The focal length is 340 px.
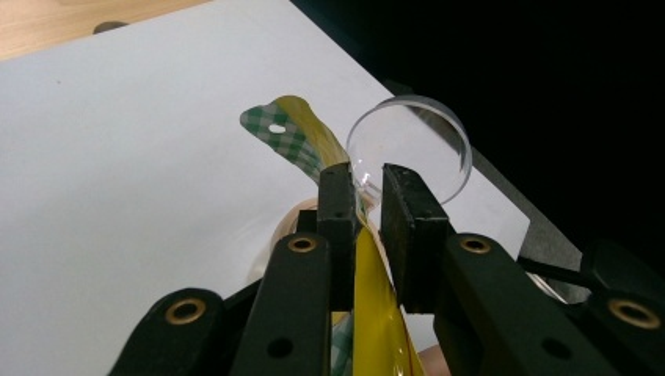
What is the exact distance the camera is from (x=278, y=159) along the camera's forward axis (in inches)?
14.00

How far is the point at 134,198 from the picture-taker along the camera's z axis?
0.919ft

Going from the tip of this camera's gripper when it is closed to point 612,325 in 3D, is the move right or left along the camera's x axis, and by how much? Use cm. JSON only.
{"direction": "right", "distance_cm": 3.8}

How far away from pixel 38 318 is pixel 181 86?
0.233 metres

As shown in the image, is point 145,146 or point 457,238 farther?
point 145,146

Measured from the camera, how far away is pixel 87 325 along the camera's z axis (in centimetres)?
23.0

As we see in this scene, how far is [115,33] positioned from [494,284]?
0.423 m

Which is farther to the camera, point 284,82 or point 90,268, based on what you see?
point 284,82

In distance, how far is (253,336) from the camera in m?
0.052

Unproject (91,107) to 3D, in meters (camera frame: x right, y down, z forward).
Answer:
(-0.216, -0.073, 0.302)

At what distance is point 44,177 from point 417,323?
344mm

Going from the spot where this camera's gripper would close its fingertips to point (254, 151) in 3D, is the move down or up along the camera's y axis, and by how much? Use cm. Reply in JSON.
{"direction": "up", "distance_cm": 4.0}

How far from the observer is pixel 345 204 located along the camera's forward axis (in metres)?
0.088

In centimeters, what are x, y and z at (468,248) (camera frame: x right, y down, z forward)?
(2.9, 1.3, 7.4)

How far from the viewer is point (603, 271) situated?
0.361 m

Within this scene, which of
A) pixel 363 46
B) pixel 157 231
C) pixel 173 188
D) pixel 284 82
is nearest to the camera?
pixel 157 231

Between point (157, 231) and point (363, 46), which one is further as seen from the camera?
point (363, 46)

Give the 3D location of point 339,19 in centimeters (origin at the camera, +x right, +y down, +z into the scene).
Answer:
(1.4, -33.9, 68.1)

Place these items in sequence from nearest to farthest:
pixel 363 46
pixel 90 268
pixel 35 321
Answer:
pixel 35 321, pixel 90 268, pixel 363 46

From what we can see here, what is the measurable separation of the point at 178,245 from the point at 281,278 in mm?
244

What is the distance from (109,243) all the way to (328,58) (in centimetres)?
34.5

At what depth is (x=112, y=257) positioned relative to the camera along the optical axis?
25.4 centimetres

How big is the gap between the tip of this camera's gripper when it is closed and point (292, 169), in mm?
251

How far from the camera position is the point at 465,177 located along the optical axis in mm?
208

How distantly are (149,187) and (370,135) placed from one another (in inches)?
7.76

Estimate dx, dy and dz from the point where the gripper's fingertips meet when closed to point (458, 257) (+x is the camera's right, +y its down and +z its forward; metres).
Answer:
(0.016, 0.013, -0.041)

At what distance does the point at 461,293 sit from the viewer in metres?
0.066
